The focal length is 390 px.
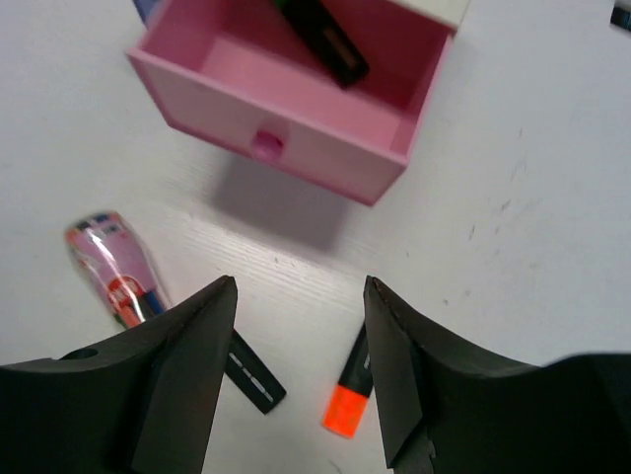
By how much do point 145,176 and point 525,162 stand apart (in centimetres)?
35.5

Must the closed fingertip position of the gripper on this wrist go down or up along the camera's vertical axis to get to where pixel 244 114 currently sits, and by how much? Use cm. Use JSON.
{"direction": "up", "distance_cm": 8.5}

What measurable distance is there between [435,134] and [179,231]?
0.251 meters

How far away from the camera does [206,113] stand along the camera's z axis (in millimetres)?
219

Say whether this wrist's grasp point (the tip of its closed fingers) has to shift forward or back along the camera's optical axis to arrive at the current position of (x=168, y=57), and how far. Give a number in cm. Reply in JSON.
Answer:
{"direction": "forward", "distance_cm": 7.1}

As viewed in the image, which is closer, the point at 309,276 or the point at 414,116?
the point at 414,116

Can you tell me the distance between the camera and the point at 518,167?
37.1cm

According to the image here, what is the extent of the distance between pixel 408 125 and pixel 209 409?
184 mm

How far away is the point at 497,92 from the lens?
15.22 inches

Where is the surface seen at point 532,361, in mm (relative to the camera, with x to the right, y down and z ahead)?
(189, 103, 333)

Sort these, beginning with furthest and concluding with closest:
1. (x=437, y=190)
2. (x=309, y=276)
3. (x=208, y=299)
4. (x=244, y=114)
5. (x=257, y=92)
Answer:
1. (x=437, y=190)
2. (x=309, y=276)
3. (x=257, y=92)
4. (x=244, y=114)
5. (x=208, y=299)

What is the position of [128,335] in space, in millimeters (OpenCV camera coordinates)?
(-44, 22, 90)

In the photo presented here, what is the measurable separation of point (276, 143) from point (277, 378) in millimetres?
188

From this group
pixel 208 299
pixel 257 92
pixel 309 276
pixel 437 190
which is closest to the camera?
pixel 208 299

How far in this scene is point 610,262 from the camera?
360 mm

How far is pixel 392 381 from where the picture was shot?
0.327ft

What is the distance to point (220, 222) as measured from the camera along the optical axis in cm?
33.0

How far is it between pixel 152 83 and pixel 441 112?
0.893ft

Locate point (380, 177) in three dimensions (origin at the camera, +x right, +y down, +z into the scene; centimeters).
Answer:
(3.5, -3.6, 21.2)

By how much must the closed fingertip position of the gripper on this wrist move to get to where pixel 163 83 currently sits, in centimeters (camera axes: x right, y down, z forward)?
(-7.5, -10.1, 5.4)

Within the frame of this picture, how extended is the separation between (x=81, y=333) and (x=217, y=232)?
132mm

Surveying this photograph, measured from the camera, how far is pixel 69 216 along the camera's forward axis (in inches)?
12.55

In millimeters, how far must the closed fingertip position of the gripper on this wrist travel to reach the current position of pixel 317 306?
179

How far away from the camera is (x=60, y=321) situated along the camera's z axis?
30.1 cm

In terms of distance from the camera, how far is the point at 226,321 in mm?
136

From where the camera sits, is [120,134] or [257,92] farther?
[120,134]

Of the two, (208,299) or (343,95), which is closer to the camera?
(208,299)
